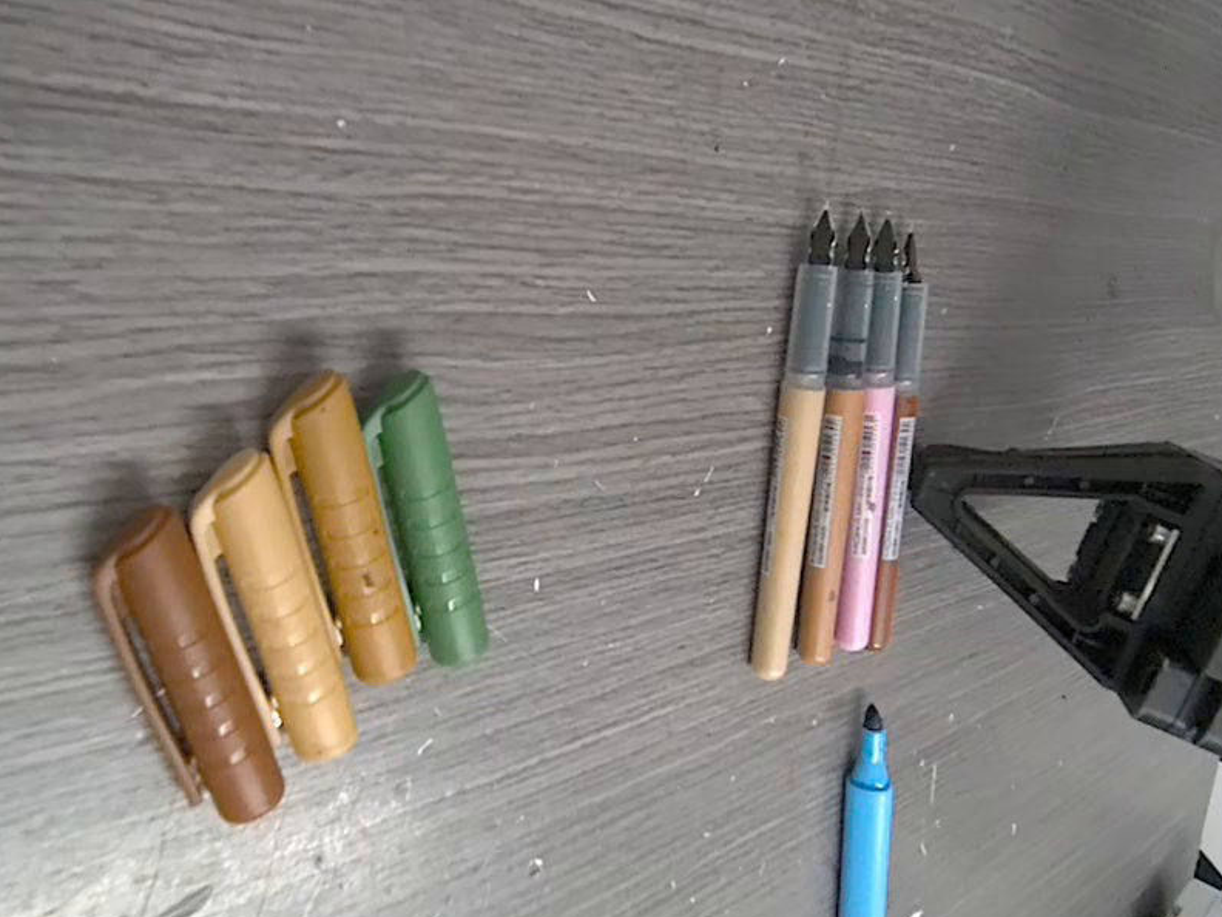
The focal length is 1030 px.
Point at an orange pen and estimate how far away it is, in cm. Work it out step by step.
Position in the image: (243, 521)
Opposite edges: (222, 468), (324, 759)
Size in the image = sqrt((324 - 222)**2 + (759 - 468)**2) = 308 px
Physical size ~ 5.7 cm
Distance from the camera = focal length * physical size / size in the image = 1030 * 5.7 / 308 = 19.1 cm
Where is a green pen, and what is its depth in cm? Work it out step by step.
Position in the image: (406, 417)
Opposite edges: (393, 381), (457, 666)
Size in the image = sqrt((457 - 393)**2 + (666 - 381)**2) = 292 px
Physical size ~ 5.8 cm
Distance from the camera = focal length * physical size / size in the image = 1030 * 5.8 / 292 = 20.5 cm
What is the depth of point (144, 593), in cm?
17.2
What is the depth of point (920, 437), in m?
0.342
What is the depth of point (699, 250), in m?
0.255
